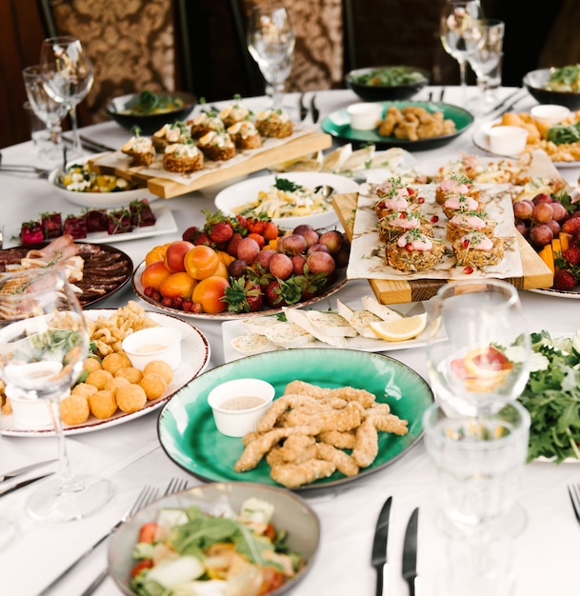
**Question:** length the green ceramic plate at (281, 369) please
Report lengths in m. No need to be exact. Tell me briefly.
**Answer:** It's about 0.3 m long.

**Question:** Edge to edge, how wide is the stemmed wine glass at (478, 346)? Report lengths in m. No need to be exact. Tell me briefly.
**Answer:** I'd say 0.1 m.

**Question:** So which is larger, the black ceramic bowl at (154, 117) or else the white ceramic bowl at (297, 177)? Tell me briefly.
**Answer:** The white ceramic bowl, at its longest.

